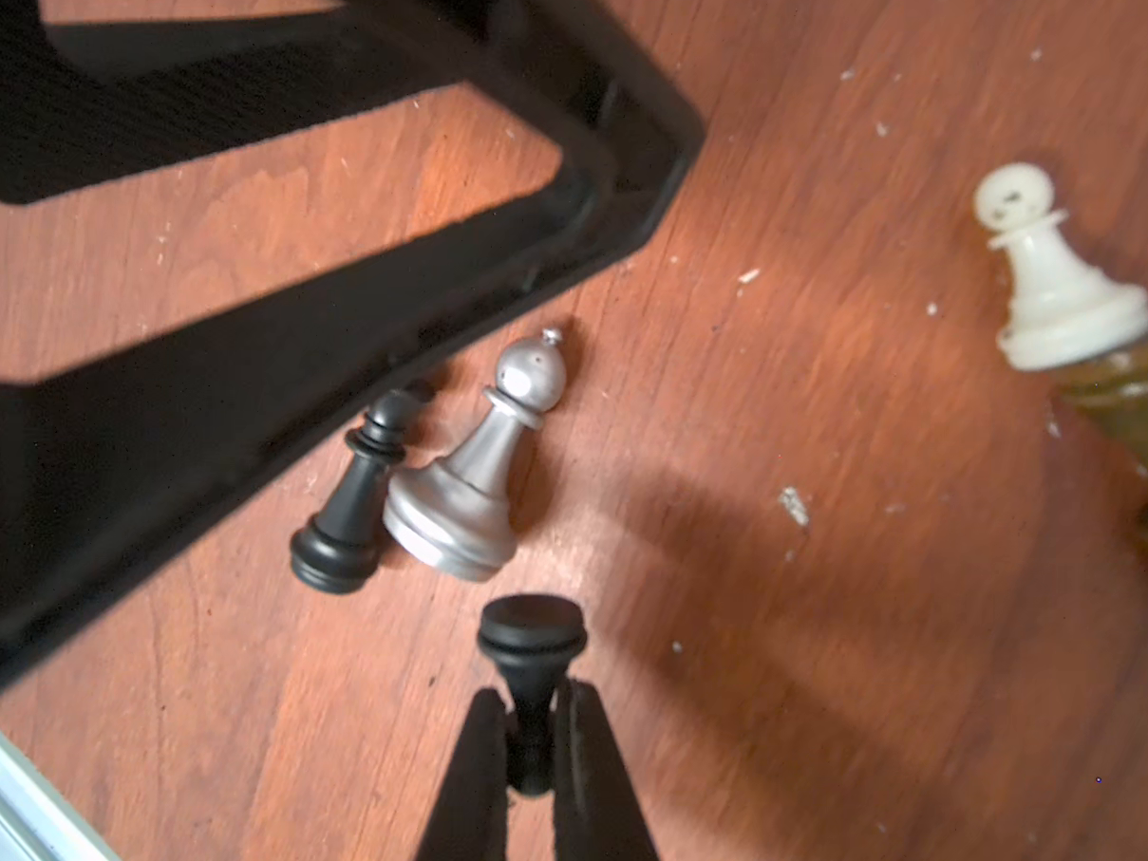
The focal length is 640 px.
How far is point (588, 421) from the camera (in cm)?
11.6
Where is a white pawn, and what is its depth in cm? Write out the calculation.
Position in the image: (1079, 315)
Opposite edges: (1035, 165), (1083, 359)
Span in the image = sqrt((1083 - 1035)^2 + (359 - 165)^2) = 200 px
Real span: about 2.4 cm
Distance = focal length * real span / span in the image = 640 * 2.4 / 200 = 7.7 cm
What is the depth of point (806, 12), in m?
0.10
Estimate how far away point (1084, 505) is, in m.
0.09
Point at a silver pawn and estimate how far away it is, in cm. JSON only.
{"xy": [446, 501], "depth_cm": 11.1}
